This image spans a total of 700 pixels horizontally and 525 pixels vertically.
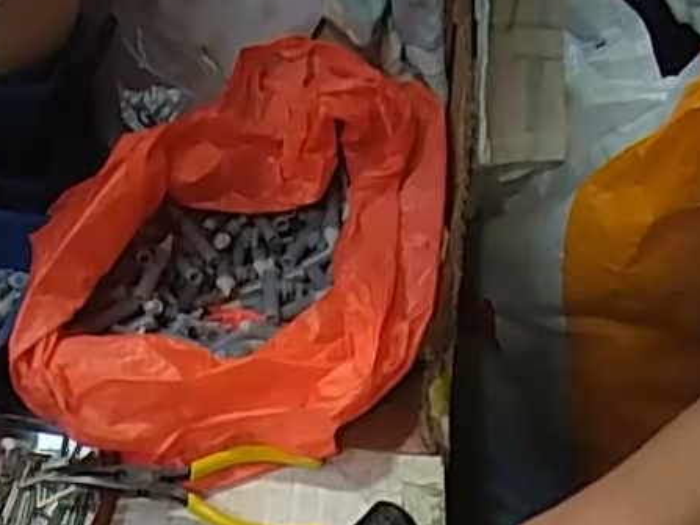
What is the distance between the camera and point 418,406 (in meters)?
0.477

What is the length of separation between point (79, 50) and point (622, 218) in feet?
1.024

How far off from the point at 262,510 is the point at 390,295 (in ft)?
0.404

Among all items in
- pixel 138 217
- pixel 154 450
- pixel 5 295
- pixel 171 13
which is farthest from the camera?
pixel 171 13

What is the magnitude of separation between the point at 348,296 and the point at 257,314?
0.077 meters

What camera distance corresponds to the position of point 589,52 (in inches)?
23.94

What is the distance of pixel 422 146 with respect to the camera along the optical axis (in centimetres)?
52.9

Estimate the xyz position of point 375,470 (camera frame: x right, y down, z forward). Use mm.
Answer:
(11, 101, 457)

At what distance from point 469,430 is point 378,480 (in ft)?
0.962

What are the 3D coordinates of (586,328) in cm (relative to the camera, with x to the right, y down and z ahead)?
(14.0, 3.9, 57.9)

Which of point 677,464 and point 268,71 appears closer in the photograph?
point 677,464

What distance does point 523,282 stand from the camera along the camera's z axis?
57.8 cm

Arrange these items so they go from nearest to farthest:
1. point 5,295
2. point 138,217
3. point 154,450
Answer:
point 154,450 → point 138,217 → point 5,295

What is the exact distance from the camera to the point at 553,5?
0.545 m

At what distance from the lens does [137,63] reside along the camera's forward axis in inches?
20.97

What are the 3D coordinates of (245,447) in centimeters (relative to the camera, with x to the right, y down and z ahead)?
(-5.1, 9.0, 44.9)

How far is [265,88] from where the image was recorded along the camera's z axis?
0.601 metres

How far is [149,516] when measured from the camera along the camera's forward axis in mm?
433

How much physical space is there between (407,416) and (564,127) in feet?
0.681

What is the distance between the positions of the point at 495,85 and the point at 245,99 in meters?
0.155

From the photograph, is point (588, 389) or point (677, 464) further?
point (588, 389)

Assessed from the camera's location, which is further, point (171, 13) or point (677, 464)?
point (171, 13)

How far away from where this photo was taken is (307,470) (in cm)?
45.3
